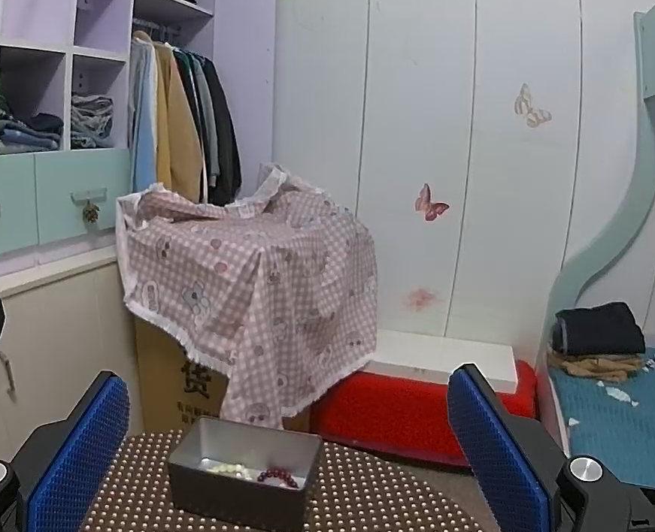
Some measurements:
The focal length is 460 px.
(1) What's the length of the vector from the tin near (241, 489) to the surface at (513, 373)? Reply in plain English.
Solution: That's roughly 1.27 metres.
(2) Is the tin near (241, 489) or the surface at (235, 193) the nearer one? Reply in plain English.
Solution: It looks like the tin near (241, 489) is nearer.
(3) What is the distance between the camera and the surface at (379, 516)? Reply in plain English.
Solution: Roughly 0.45 metres.
